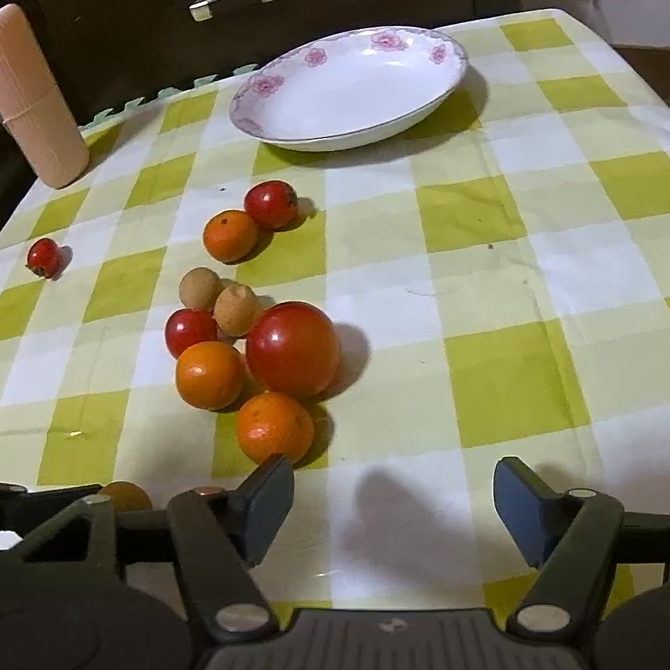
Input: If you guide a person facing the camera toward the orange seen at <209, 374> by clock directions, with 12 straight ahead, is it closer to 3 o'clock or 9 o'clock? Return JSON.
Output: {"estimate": "3 o'clock"}
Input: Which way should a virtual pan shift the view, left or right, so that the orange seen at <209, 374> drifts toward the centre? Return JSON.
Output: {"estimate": "left"}
